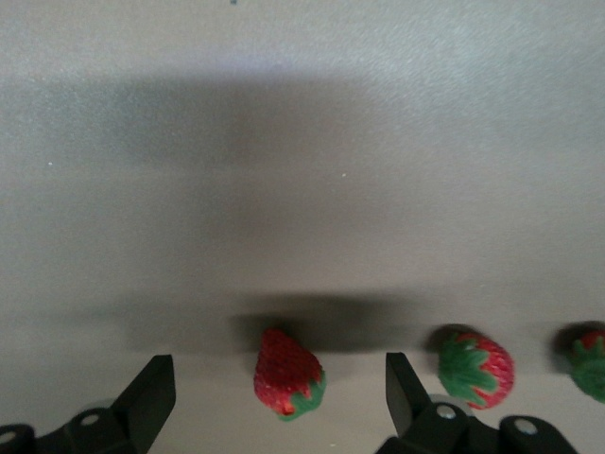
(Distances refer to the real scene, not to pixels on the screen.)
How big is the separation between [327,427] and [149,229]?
0.138 meters

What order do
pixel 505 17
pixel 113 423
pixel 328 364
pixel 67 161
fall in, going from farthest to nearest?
1. pixel 328 364
2. pixel 67 161
3. pixel 505 17
4. pixel 113 423

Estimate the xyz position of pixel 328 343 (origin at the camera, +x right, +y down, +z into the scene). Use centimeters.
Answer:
(1.1, 5.6, 17.6)

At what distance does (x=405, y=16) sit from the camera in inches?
4.98

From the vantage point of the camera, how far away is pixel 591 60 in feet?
0.421

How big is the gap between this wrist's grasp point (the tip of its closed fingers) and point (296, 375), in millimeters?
13

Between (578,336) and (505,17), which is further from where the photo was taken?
(578,336)

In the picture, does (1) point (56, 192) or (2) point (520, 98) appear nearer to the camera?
(2) point (520, 98)

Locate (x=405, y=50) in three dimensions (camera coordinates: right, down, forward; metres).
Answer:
(0.036, -0.064, 0.130)

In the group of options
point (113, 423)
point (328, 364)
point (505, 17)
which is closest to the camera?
point (113, 423)

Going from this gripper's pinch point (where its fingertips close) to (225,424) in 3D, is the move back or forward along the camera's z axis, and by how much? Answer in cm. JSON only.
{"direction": "forward", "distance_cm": 3.4}

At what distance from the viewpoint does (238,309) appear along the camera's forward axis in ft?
0.563

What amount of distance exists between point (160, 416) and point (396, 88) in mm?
151

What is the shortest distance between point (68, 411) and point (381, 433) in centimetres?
17.1

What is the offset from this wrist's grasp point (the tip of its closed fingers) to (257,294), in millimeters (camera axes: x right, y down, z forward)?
(-11, -29, 4)

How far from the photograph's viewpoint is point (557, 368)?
0.176 m

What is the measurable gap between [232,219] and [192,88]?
0.054m

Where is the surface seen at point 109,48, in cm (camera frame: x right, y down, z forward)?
(-7.2, -6.6, 13.4)

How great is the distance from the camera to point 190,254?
6.39 inches

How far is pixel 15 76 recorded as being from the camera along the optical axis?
139 mm

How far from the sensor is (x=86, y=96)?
0.460 feet

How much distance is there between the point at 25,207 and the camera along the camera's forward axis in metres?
0.157

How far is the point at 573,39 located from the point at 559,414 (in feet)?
0.577

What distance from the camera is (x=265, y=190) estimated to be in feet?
0.494

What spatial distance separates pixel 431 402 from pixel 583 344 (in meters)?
0.096

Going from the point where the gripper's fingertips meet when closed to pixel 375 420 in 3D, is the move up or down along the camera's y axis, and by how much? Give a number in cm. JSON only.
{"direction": "down", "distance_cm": 4.2}

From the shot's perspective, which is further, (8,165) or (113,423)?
(8,165)
